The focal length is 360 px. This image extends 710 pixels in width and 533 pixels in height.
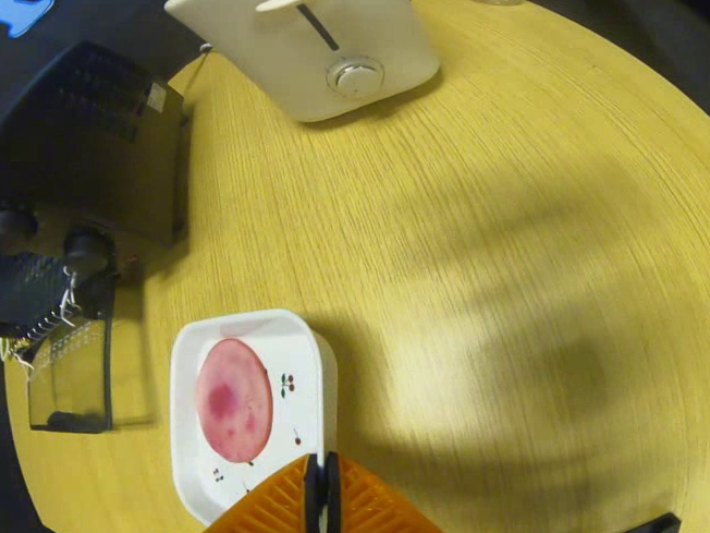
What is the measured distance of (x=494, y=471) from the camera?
0.431ft

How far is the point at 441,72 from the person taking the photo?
0.233m

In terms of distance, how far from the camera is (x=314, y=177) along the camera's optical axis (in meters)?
0.242

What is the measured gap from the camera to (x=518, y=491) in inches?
4.82

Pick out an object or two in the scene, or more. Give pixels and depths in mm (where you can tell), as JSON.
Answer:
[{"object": "black toaster oven", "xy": [63, 201], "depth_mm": 167}, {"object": "round pink meat slice", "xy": [234, 400], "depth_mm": 183}, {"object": "white square plate", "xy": [301, 337]}, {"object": "wooden desk", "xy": [521, 277], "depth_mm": 163}]

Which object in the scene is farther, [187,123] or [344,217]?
[187,123]

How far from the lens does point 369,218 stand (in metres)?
0.211

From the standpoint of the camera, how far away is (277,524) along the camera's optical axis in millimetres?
76

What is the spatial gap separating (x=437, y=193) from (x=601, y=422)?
16.2 cm

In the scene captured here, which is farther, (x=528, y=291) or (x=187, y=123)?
(x=187, y=123)

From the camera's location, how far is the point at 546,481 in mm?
119

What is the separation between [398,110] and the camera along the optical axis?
0.235 m

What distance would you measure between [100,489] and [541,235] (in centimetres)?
48.1

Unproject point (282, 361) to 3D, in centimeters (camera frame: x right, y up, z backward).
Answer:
(-3.8, -5.6, -17.8)

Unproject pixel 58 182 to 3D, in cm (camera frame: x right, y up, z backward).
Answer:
(-18.2, 7.2, -16.1)

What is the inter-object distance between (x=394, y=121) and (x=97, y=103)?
23.0cm

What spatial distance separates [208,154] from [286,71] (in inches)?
6.39

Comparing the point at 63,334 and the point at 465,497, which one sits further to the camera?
the point at 63,334
